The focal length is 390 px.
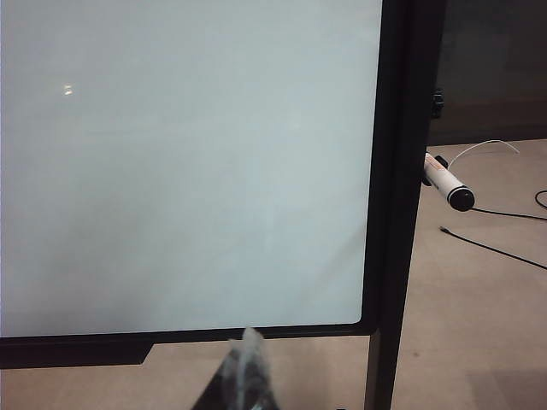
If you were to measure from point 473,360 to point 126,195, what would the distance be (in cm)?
111.0

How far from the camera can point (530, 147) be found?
7.523 feet

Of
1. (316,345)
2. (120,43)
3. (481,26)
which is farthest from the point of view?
(481,26)

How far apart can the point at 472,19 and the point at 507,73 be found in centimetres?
36.9

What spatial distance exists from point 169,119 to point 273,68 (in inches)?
3.36

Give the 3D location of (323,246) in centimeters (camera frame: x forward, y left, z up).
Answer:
(34.3, -4.0, -3.8)

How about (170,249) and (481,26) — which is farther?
(481,26)

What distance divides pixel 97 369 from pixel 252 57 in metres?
1.218

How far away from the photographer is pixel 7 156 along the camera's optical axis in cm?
31.0

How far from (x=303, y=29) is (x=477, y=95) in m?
2.329

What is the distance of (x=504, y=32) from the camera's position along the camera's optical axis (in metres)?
2.065

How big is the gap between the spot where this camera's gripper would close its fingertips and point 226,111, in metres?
0.218

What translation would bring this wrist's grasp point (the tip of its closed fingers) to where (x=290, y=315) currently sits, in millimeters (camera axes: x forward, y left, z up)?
(290, -21, -74)

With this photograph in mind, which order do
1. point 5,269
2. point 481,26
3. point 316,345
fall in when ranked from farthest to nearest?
1. point 481,26
2. point 316,345
3. point 5,269

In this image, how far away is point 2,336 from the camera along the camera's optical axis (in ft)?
1.360

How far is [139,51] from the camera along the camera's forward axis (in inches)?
10.50

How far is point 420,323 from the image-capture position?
1220 millimetres

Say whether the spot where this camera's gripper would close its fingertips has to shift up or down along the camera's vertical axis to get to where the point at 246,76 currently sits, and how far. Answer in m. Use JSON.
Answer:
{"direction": "up", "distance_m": 0.126}

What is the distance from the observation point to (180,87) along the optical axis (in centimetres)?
27.8

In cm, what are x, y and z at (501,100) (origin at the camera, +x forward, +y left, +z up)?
(223.7, -127.7, 59.3)

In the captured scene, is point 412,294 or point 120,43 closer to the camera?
point 120,43

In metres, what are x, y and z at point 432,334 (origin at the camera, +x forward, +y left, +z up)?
(1.179, -0.464, -0.395)

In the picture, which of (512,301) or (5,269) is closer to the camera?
(5,269)

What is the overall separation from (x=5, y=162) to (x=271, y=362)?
1016 mm

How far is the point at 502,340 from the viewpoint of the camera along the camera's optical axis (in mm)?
1143

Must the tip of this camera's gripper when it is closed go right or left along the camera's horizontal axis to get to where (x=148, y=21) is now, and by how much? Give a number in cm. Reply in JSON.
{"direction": "left", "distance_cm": 7.7}

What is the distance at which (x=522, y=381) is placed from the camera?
1.024 meters
